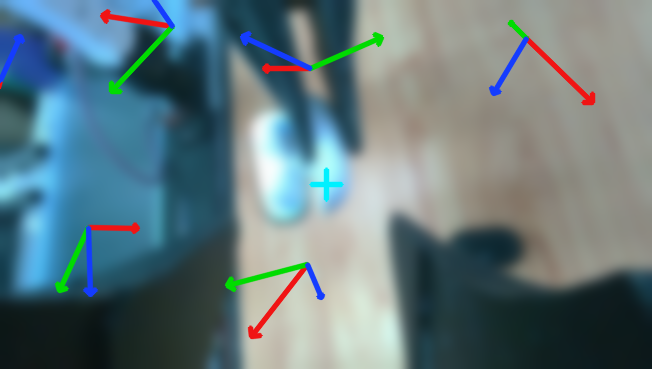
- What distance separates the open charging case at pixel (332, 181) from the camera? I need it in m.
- 0.127 m
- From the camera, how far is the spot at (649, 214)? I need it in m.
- 0.281 m
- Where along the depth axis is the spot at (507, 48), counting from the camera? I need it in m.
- 0.361 m
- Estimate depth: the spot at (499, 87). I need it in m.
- 0.356 m
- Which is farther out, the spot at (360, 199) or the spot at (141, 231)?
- the spot at (141, 231)
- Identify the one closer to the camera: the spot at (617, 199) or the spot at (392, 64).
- the spot at (617, 199)
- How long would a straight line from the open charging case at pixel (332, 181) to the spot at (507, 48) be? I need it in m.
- 0.342 m
